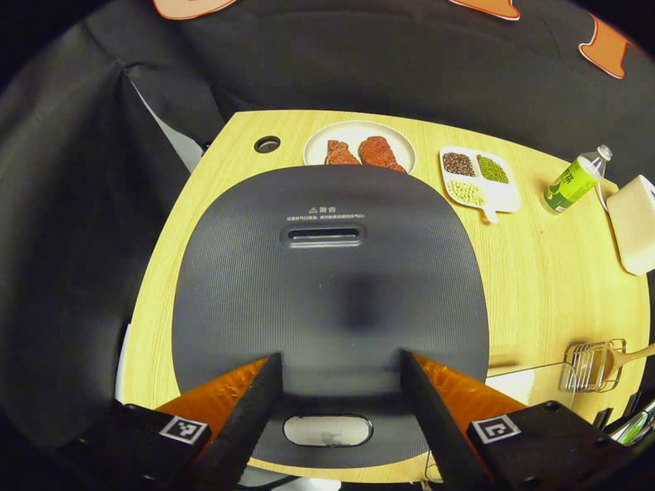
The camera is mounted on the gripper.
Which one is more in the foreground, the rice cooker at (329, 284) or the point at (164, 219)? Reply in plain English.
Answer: The rice cooker at (329, 284) is closer.
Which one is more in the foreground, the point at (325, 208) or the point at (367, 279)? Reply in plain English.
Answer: The point at (367, 279) is closer.
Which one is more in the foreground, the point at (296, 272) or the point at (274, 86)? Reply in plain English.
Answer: The point at (296, 272) is closer.
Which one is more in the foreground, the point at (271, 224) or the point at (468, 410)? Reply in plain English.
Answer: The point at (468, 410) is closer.
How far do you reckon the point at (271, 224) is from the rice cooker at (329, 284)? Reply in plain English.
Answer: 6.6cm
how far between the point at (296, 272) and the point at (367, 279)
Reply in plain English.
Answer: 4.6cm or so.
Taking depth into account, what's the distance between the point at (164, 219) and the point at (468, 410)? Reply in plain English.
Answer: Straight line: 111.4cm.
